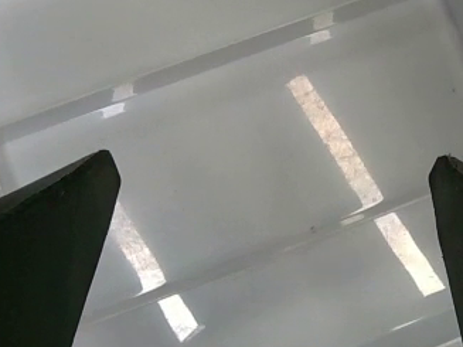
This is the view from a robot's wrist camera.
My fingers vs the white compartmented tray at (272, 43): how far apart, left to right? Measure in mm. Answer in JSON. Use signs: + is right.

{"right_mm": -7}

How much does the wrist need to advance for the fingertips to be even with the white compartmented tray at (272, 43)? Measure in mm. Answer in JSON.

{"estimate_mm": 133}

